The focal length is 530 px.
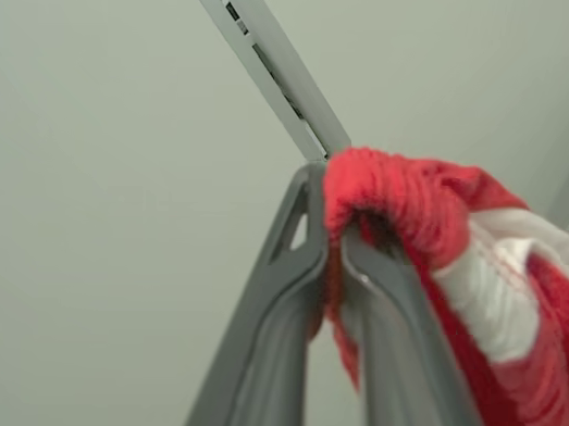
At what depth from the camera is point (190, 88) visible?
0.645 m

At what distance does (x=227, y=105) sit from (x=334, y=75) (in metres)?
0.186

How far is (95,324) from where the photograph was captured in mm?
568

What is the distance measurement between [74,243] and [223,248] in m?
0.172

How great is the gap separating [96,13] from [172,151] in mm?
171

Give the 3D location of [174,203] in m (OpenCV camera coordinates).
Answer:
(-0.126, -0.012, 0.626)

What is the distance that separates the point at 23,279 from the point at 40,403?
12.3 cm

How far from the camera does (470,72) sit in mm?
941

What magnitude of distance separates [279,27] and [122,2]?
214 mm

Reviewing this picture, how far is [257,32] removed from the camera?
2.288 ft

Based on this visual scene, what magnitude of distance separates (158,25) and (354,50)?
12.08 inches

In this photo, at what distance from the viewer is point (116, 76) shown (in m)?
0.594

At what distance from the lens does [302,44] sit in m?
0.739

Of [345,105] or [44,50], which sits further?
[345,105]

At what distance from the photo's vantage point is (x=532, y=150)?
103.3cm

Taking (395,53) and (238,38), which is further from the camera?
(395,53)

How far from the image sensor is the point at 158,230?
61.3cm

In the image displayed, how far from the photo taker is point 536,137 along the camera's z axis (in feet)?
3.430

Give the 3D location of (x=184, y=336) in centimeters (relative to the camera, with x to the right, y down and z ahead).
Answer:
(-11.3, 14.1, 62.0)

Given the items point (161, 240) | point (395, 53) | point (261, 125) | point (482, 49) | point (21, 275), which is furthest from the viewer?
point (482, 49)

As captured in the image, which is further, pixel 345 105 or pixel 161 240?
pixel 345 105

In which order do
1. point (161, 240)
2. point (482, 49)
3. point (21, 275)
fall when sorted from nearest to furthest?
point (21, 275) → point (161, 240) → point (482, 49)

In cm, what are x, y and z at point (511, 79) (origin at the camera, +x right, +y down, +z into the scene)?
(45.4, -26.7, 101.4)
